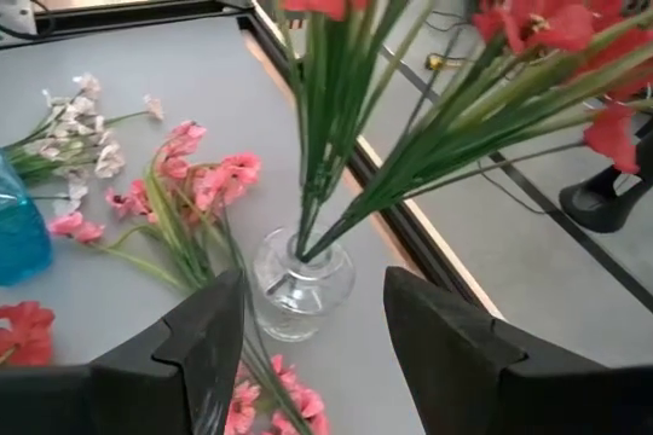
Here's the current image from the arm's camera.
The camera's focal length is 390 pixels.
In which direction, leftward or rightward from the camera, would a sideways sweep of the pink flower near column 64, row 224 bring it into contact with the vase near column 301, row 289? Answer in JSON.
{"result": "rightward"}

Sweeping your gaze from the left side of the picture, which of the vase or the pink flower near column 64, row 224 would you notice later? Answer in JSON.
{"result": "the vase"}

